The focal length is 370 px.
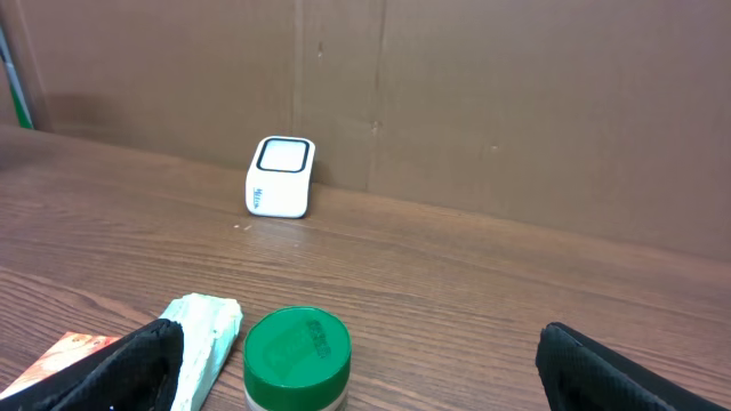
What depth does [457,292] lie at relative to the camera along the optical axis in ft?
1.369

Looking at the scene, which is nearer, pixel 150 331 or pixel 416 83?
pixel 150 331

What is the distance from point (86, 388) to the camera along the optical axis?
6.4 cm

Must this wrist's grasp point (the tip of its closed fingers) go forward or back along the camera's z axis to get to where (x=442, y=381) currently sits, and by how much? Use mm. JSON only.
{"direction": "forward", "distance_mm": 212}

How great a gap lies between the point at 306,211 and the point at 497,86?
1.097 ft

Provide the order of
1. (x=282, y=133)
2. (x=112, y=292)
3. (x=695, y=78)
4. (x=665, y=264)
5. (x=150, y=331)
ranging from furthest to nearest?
(x=282, y=133), (x=665, y=264), (x=695, y=78), (x=112, y=292), (x=150, y=331)

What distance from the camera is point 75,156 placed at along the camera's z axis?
27.31 inches

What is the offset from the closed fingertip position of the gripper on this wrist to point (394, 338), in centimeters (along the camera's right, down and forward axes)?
(3.1, 9.2, 25.3)

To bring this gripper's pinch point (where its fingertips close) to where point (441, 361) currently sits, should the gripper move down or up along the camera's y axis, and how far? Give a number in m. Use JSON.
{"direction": "down", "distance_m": 0.104}

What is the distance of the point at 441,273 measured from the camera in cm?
45.0

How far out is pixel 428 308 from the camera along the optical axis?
1.276 feet

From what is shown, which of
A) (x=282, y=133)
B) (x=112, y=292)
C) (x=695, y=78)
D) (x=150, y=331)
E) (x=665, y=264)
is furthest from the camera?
(x=282, y=133)

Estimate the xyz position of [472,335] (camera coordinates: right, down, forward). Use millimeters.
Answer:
(107, 128, 359)

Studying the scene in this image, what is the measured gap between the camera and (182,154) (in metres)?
0.753

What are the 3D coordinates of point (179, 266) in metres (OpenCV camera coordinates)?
(-0.207, 0.071, 0.419)

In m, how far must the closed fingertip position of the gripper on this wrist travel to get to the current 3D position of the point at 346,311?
0.292

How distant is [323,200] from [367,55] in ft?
0.777

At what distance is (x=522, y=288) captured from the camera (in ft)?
1.433

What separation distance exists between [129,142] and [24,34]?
29.8 centimetres

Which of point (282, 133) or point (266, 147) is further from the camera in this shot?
point (282, 133)

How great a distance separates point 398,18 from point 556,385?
54.3 centimetres

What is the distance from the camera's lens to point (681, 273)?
19.56 inches

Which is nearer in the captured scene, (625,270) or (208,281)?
(208,281)

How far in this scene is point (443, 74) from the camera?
0.543 m

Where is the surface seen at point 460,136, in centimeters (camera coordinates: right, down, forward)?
(15.2, -10.4, 56.9)

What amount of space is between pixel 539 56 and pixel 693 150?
0.778 feet

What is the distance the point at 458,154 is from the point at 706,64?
0.314 m
